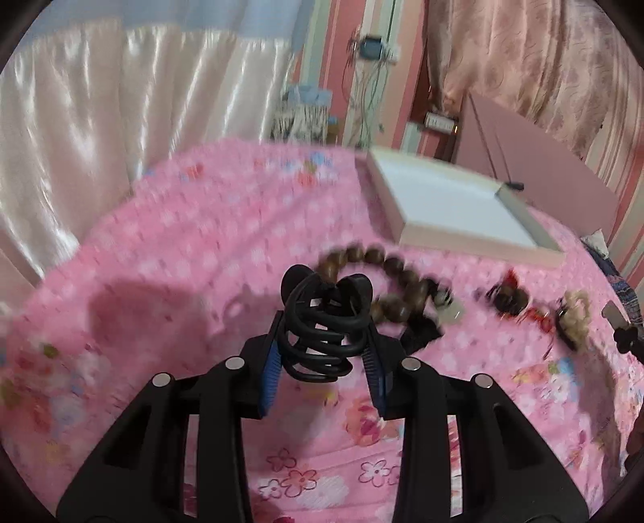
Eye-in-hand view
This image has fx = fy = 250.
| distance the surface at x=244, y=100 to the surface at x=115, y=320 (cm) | 53.5 |
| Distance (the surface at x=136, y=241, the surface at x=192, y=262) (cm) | 7.9 |
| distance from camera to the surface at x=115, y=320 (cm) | 12.5 |
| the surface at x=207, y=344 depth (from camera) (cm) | 13.4 |
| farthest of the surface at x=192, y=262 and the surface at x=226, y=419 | surface at x=192, y=262 |
